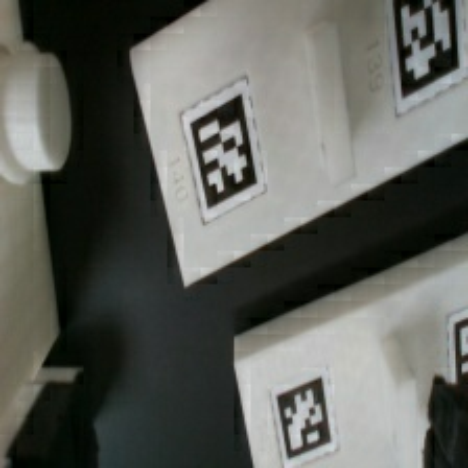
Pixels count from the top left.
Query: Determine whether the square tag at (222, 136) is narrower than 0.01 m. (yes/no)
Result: No
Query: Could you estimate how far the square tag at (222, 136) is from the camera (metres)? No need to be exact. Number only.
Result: 0.12
